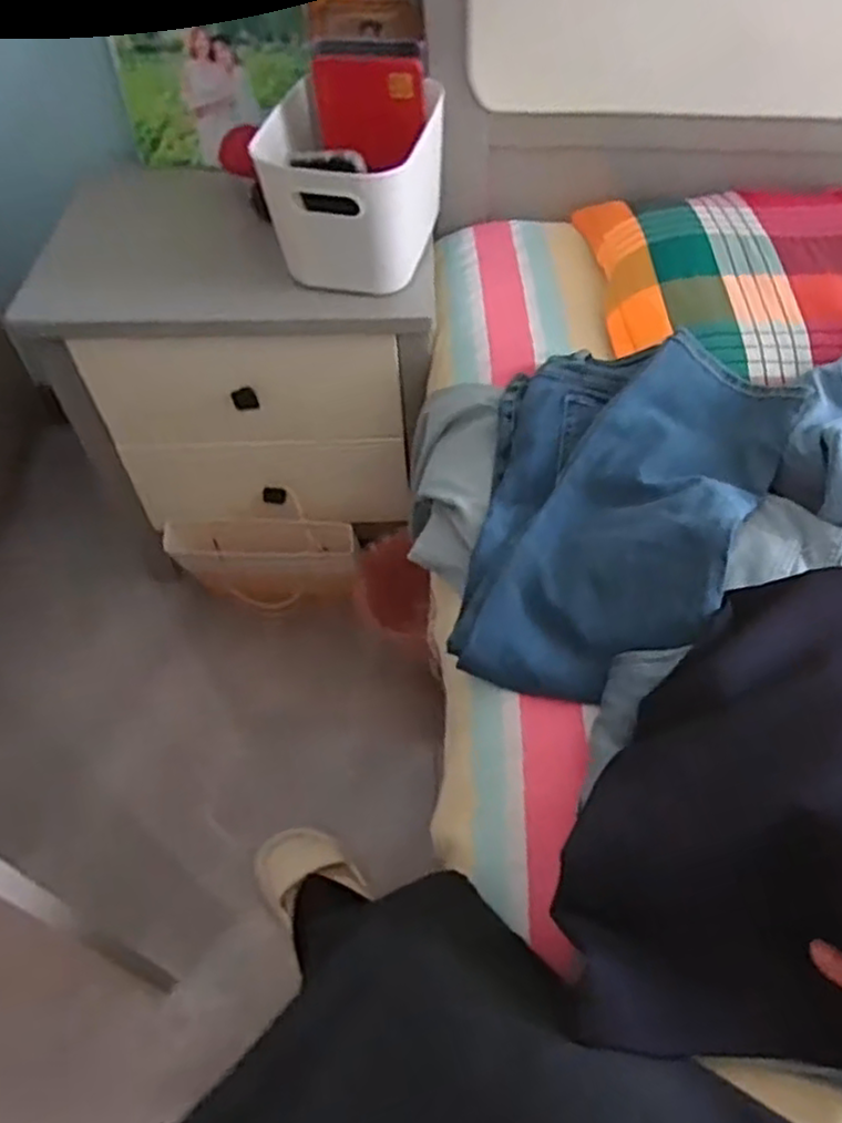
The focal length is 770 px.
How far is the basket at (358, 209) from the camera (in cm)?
88.3
